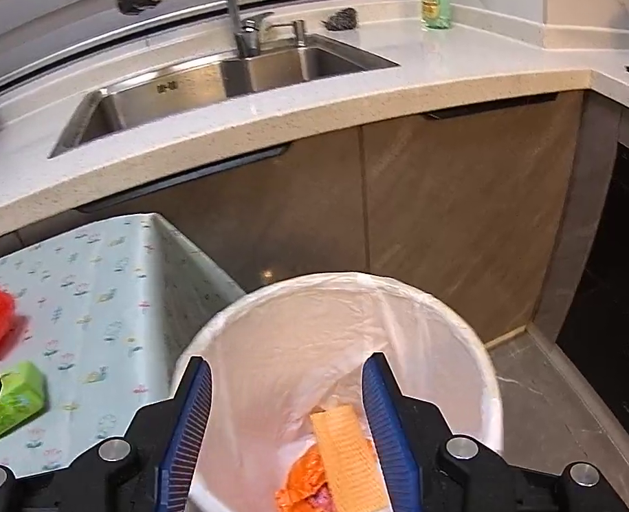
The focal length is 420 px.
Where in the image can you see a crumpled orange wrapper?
(305, 496)

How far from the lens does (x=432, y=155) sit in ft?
2.124

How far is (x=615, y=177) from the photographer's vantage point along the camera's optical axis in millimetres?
684

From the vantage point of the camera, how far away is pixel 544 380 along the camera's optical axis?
101.1 centimetres

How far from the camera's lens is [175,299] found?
426mm

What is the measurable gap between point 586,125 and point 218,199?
725 mm

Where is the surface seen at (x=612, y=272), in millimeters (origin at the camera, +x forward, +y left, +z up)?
(762, -650, -31)

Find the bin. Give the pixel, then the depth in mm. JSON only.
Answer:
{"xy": [261, 374], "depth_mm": 413}

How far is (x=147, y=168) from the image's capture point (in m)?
0.494

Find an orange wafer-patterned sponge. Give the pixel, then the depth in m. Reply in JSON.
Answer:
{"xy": [348, 462], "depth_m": 0.450}

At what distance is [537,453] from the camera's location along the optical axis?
0.863m

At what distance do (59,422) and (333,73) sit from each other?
0.787 m

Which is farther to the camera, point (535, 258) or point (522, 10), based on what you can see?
point (535, 258)

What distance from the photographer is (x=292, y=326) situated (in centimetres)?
40.4

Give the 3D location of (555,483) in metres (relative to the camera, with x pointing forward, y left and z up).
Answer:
(0.071, -0.052, -0.048)

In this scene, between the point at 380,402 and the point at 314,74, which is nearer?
the point at 380,402

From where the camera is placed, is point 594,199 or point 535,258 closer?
point 594,199

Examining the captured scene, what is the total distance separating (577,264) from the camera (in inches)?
34.24

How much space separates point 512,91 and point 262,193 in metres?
0.436

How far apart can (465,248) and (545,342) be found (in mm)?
504
